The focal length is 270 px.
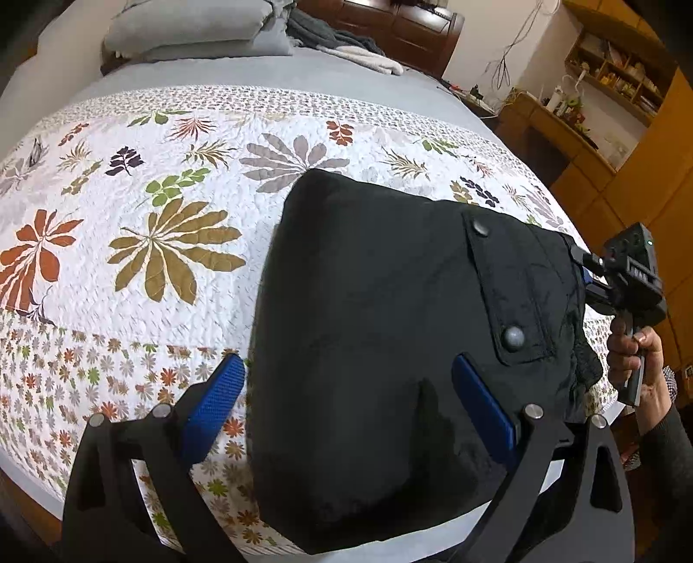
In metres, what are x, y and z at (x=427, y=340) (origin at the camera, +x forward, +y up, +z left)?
(0.137, -0.030, -0.043)

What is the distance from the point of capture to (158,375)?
5.67 inches

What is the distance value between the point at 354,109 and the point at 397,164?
0.260m

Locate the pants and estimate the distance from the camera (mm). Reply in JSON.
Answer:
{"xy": [390, 346], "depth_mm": 131}

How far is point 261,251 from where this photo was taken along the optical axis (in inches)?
9.45

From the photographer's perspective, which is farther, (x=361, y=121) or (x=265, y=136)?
(x=361, y=121)

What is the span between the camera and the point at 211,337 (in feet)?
0.565

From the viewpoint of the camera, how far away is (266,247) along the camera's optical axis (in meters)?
0.246

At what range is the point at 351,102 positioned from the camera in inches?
22.15

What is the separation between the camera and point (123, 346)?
0.143 m

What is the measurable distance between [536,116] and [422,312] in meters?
2.323

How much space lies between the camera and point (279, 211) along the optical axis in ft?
0.939

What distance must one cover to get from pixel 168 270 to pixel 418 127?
62.1cm

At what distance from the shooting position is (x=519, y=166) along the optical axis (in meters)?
0.659

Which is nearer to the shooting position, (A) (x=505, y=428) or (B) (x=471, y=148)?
(A) (x=505, y=428)

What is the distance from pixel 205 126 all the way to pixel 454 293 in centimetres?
47.6

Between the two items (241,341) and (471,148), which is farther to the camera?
(471,148)

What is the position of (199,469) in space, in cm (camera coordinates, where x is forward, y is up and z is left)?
(12.1, -11.9, 9.6)
